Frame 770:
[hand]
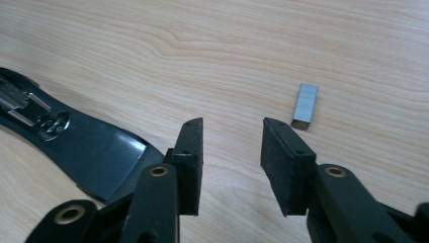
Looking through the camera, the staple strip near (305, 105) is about 6.3 in away.
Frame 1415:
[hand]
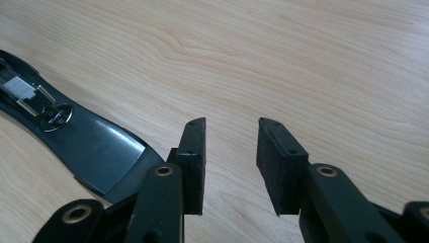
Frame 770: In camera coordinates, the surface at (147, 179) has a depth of 2.5 in.
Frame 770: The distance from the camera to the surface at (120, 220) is 2.4 in.
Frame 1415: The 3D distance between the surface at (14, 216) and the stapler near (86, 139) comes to 2.7 in.
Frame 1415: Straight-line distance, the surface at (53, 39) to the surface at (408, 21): 16.6 in.
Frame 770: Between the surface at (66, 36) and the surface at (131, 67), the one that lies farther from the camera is the surface at (66, 36).
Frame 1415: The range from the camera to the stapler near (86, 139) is 6.7 in.
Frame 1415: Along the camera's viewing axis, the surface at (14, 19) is 11.5 in out.
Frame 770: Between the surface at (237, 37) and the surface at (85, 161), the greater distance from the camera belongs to the surface at (237, 37).
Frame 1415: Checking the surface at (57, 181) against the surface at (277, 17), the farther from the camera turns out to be the surface at (277, 17).
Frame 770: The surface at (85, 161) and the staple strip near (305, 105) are 6.4 in apart.
